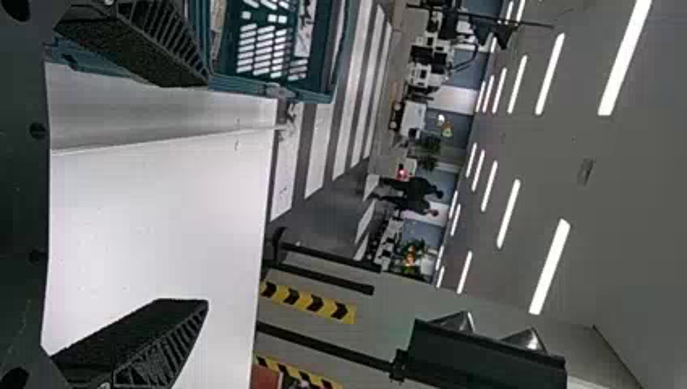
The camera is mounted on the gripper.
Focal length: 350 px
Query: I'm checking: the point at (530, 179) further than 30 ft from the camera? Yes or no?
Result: No.
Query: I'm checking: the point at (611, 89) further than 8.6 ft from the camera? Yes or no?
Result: Yes.
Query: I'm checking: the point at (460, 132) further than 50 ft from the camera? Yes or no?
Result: No.
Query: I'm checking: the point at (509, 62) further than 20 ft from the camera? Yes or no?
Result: Yes.
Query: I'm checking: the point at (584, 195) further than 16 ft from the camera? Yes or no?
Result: No.
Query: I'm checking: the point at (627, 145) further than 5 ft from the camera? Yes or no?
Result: Yes.
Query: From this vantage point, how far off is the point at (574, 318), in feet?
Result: Estimated at 11 ft.
